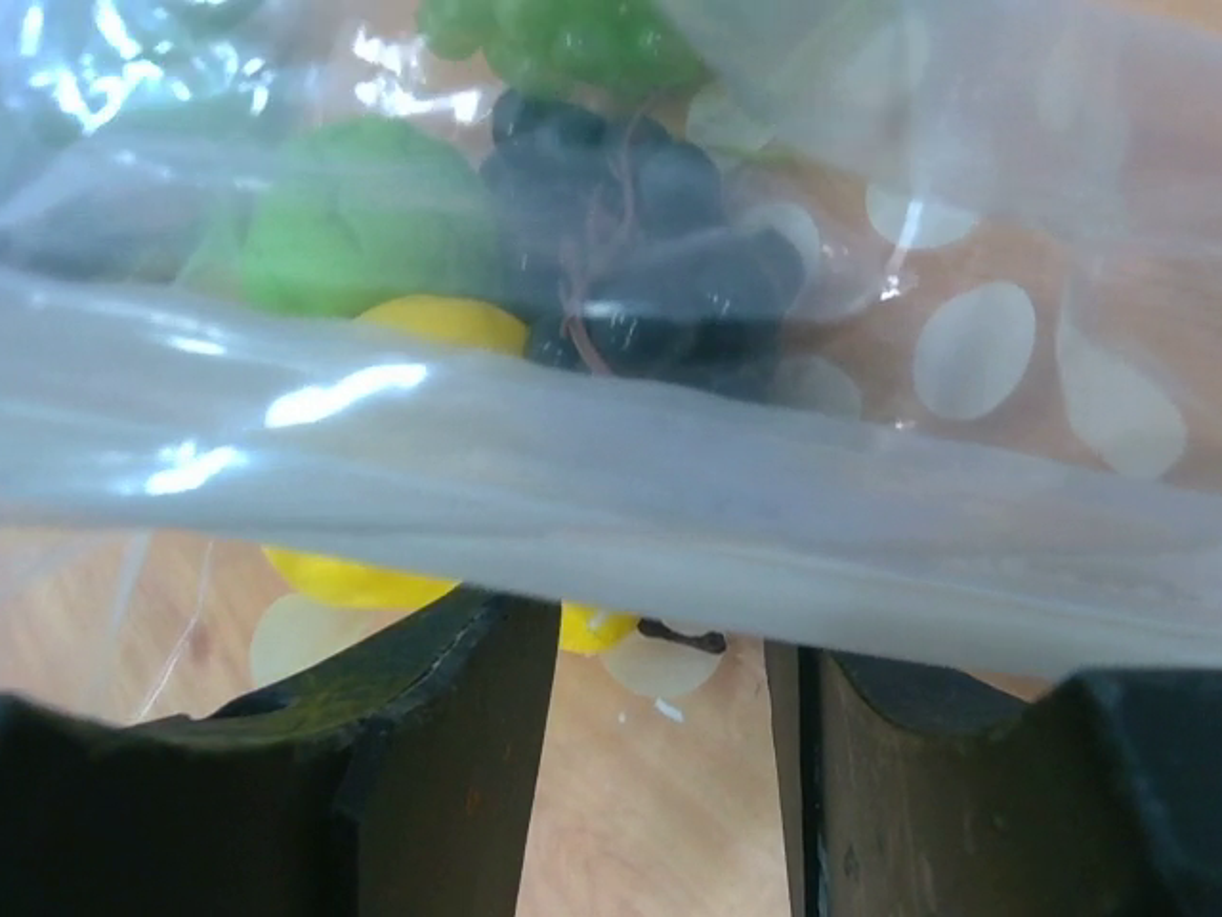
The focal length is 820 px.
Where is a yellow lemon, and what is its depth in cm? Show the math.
Location: (461, 323)
Edge pixels: (371, 309), (526, 332)
Span in the image = √((526 - 371)² + (332 - 309)²) = 157 px
Physical span ≈ 3.6 cm
Distance = focal length × physical span / span in the image = 820 × 3.6 / 157 = 18.8 cm
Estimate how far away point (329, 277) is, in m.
0.187
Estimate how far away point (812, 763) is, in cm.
7.2
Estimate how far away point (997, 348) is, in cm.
16.4
